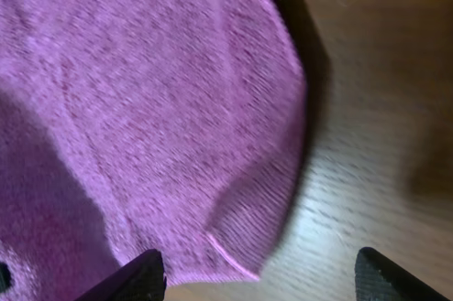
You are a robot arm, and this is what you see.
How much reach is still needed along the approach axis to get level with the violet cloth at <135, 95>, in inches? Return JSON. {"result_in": 3.1}
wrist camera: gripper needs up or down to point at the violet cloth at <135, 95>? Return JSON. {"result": "up"}
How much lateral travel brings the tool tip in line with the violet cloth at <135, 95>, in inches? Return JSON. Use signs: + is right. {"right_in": -2.4}
